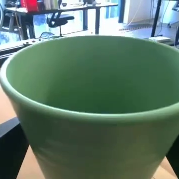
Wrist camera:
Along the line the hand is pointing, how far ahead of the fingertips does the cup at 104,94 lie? 0.9 in.
